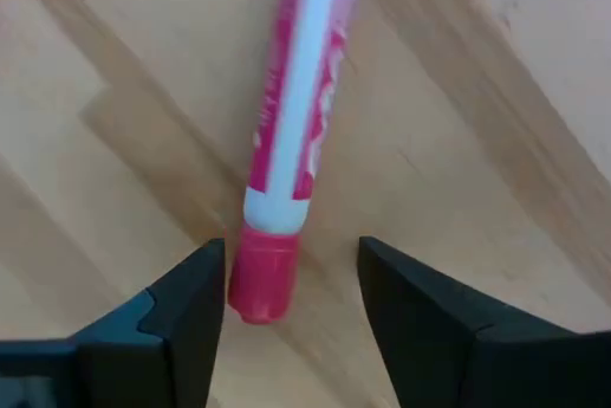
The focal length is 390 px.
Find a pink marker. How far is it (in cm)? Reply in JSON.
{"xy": [294, 136], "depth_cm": 9.2}
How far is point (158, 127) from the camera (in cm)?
11.2
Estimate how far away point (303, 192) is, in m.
0.096
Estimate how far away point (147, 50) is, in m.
0.107
